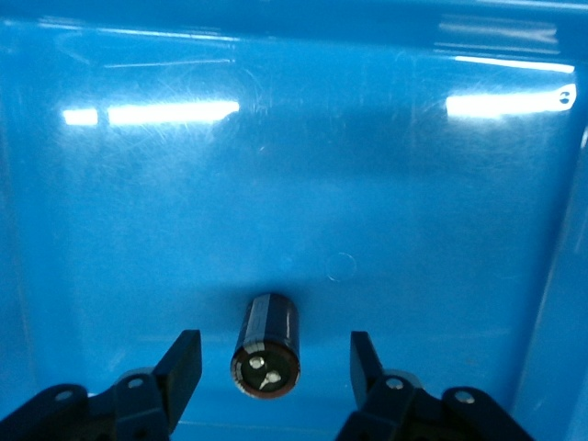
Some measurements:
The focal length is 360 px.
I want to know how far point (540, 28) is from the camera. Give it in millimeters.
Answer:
146
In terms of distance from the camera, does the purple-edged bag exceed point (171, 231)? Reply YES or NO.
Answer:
not found
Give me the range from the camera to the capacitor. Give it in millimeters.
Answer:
154
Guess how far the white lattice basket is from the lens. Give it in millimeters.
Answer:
not in frame
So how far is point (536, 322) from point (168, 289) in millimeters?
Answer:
206
